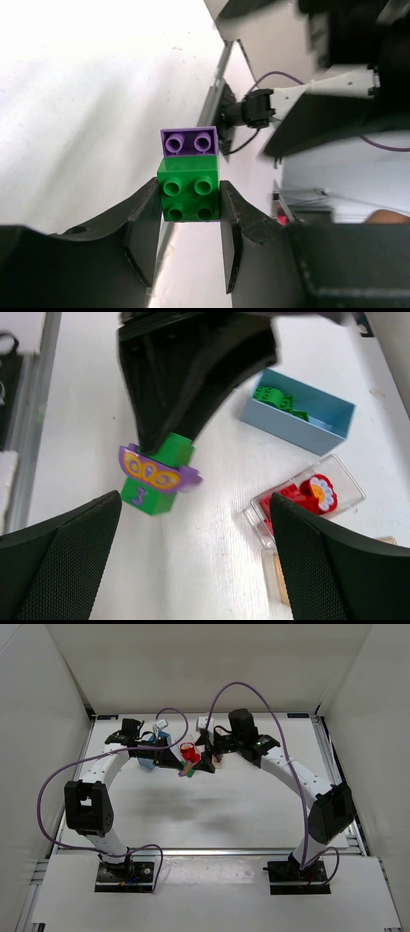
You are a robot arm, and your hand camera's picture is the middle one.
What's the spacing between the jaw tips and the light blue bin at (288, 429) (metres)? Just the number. 0.325
